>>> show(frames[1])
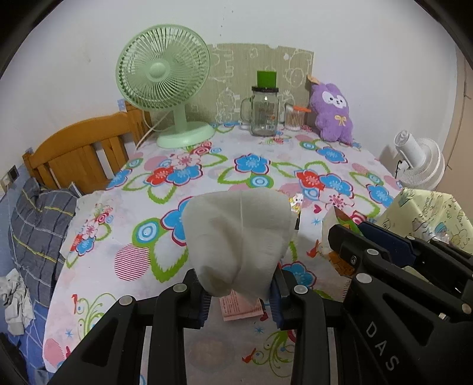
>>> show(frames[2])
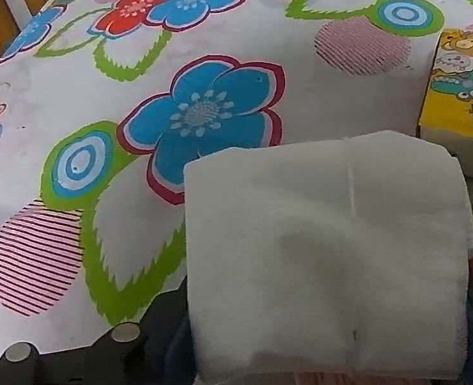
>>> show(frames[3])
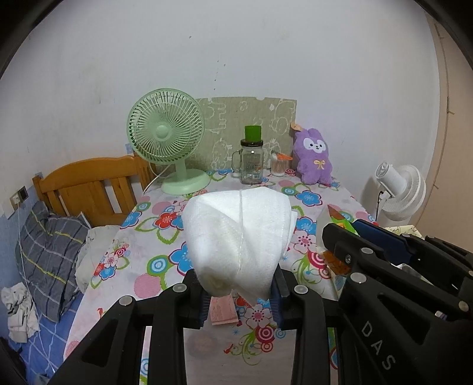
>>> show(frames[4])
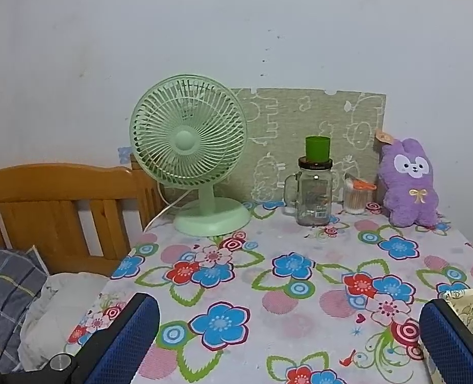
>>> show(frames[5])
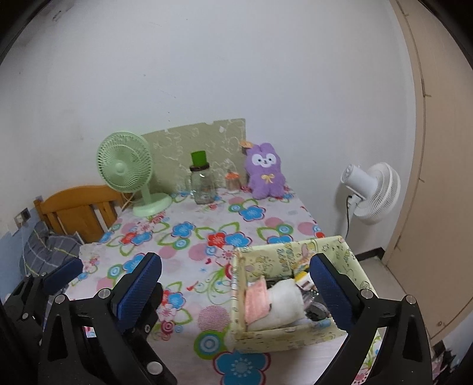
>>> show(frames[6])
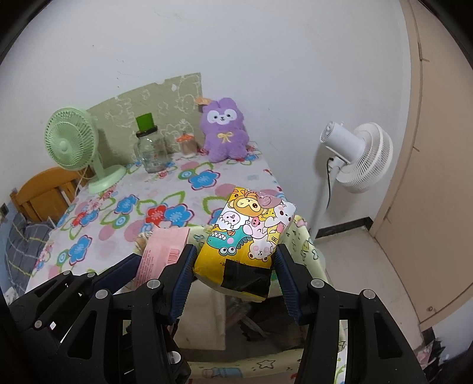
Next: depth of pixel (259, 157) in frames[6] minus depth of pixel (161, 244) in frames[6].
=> It's 39.7 cm deeper.
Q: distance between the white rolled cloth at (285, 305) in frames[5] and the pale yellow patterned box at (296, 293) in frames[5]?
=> They're about 2.2 cm apart.
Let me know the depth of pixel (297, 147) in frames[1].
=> 43.1 cm, roughly.
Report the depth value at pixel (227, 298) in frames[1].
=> The camera is 16.6 cm from pixel (227, 298) in frames[1].
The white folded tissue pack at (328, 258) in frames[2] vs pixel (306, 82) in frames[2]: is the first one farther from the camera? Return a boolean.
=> False
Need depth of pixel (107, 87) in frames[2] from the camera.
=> Approximately 22.0 cm.
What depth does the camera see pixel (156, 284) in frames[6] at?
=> It's roughly 7.5 cm from the lens.
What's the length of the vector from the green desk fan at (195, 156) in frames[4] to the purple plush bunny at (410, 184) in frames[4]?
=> Around 46.0 cm.
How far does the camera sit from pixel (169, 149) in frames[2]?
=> Looks like 18.0 cm.
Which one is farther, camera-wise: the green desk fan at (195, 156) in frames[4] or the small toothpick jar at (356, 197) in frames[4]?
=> Probably the small toothpick jar.
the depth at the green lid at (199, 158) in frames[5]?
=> 59.8 cm from the camera.
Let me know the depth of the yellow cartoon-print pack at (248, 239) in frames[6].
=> 11.3 cm.
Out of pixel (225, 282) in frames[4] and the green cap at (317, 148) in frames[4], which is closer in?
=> Pixel (225, 282) in frames[4] sits closer.
